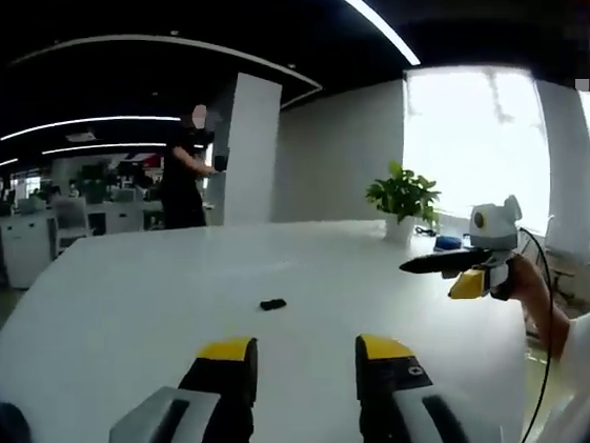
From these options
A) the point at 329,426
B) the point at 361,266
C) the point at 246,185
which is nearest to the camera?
the point at 329,426

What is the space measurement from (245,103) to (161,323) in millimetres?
3896

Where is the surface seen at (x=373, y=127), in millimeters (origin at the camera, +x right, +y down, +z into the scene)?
(1076, -1309, 2762)

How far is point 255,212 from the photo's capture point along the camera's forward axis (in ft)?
13.029

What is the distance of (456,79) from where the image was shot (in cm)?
169.8

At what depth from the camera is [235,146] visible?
3.516 meters

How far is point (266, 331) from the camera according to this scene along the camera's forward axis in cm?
28.4

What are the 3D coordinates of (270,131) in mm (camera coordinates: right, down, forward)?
(-444, -1652, 3824)

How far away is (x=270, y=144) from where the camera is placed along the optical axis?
12.771 feet

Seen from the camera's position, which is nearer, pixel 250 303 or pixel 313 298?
pixel 250 303

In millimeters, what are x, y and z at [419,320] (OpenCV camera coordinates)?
(214, 168, 314)

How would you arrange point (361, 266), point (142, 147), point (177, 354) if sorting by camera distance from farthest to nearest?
point (142, 147), point (361, 266), point (177, 354)

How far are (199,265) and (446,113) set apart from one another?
2790 mm

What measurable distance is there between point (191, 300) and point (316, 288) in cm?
24.5

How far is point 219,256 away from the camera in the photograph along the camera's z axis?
1.979 feet

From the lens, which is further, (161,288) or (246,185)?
(246,185)

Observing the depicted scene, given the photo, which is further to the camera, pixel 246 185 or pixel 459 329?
pixel 246 185

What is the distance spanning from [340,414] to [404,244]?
89.9 cm

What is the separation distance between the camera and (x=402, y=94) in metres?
2.324

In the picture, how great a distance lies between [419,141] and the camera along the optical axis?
2262 mm

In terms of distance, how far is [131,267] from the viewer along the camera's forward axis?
17.25 inches

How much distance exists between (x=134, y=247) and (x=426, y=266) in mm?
791

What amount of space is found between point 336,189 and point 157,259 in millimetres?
3099
